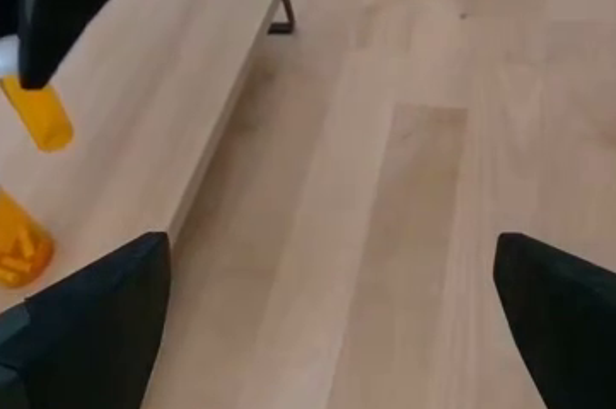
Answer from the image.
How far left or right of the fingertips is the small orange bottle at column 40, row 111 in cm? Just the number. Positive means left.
13.8
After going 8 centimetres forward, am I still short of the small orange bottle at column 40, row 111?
Yes.
